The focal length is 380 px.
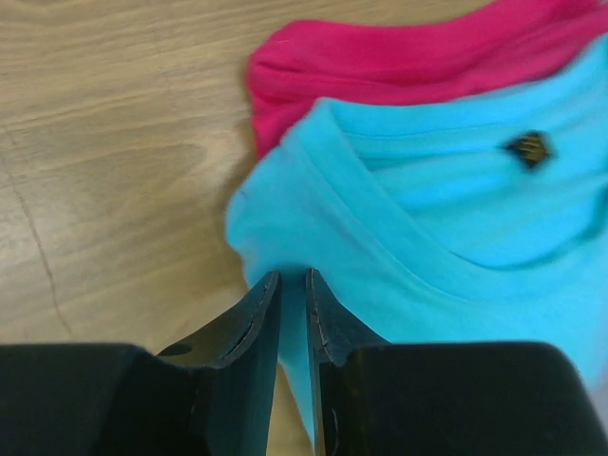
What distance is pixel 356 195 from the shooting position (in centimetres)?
16.6

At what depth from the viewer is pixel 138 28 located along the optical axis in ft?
0.541

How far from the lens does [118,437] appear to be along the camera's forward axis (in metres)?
0.031

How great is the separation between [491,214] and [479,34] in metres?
0.099

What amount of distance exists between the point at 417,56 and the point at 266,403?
0.176 meters

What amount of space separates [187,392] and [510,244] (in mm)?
188

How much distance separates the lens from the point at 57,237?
163mm

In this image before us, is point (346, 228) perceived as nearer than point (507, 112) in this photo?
Yes

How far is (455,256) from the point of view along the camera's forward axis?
179mm

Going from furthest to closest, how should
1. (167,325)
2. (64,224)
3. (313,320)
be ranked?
1. (167,325)
2. (64,224)
3. (313,320)

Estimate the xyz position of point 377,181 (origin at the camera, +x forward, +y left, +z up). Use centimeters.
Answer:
(17.0, -3.2, 2.2)

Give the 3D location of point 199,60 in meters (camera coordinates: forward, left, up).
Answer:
(0.175, 0.050, 0.080)

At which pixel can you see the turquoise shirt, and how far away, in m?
(446, 218), 0.184 m

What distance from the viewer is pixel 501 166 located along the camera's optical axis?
19.1 cm

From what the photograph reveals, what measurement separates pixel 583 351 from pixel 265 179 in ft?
0.700

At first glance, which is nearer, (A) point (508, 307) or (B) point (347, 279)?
(B) point (347, 279)

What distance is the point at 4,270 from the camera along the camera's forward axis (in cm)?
15.8

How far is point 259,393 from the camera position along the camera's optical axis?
0.087m
